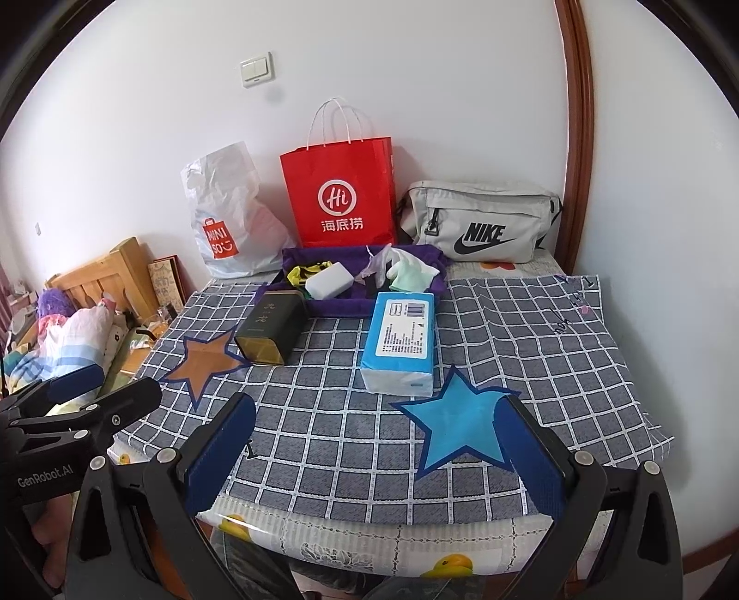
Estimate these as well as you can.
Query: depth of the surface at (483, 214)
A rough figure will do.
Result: The camera's distance to the surface at (483, 214) comes out to 0.55m.
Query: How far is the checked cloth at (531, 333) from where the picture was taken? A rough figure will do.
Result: The image puts the checked cloth at (531, 333) at a depth of 0.42m.
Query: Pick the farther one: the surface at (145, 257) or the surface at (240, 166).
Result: Looking at the surface at (145, 257) and the surface at (240, 166), the one further back is the surface at (145, 257).
